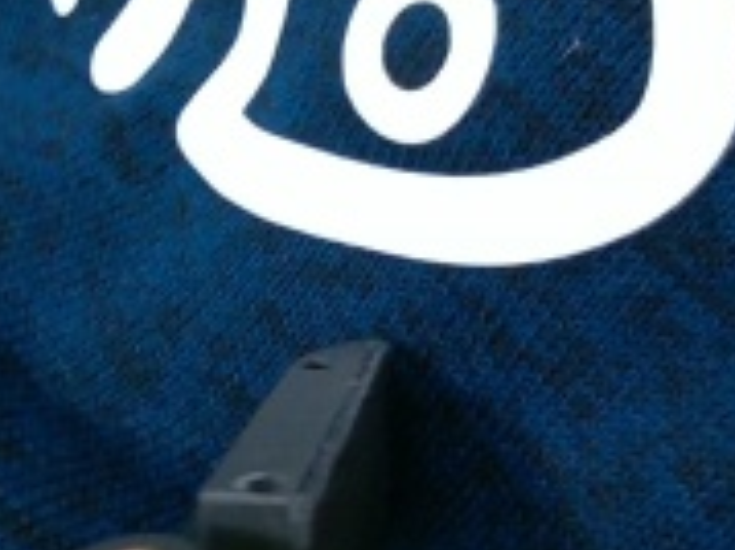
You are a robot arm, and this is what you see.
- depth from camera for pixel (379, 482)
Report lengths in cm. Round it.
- 8 cm
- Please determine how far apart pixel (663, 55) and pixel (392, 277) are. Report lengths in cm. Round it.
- 3 cm
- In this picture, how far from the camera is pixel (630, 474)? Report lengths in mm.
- 72 mm
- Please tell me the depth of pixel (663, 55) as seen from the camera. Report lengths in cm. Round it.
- 8 cm
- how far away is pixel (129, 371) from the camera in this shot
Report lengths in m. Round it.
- 0.10 m
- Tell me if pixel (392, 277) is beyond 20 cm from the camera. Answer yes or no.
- no
